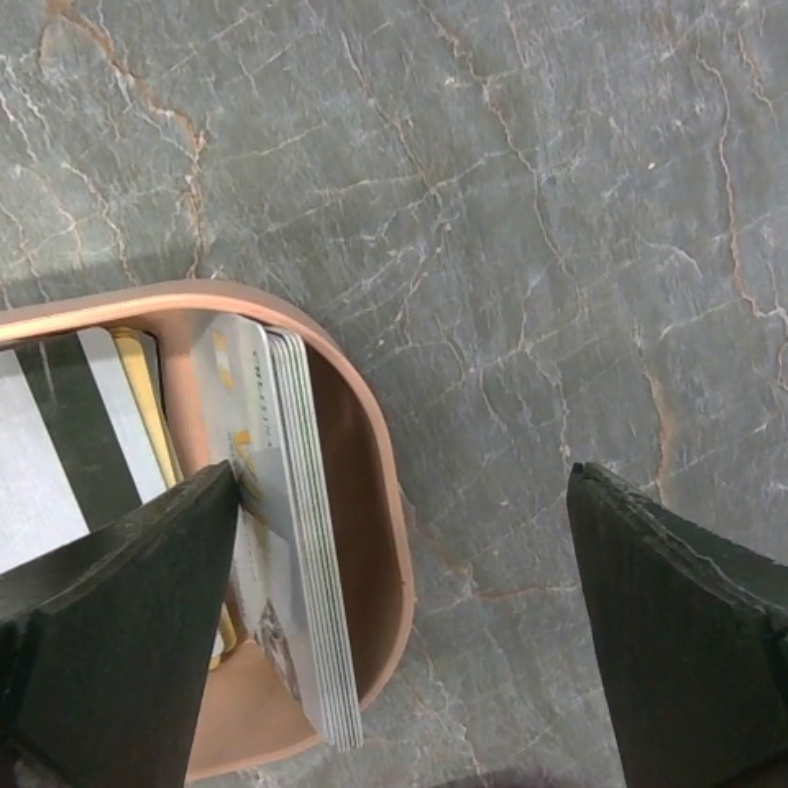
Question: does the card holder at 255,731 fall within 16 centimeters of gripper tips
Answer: yes

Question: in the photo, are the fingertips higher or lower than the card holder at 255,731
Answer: higher

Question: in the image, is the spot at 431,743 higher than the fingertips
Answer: no

